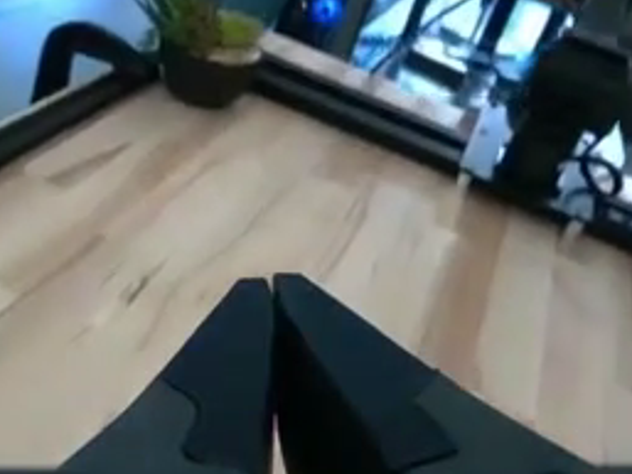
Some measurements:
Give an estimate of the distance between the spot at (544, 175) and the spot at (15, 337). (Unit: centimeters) 52.0 centimeters
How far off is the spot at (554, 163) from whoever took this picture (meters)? 0.768 meters
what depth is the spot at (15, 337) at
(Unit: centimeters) 43.9 centimeters
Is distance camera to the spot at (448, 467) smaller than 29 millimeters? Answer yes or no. no
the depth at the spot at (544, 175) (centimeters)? 77.6 centimeters
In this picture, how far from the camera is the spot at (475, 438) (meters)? 0.066 meters
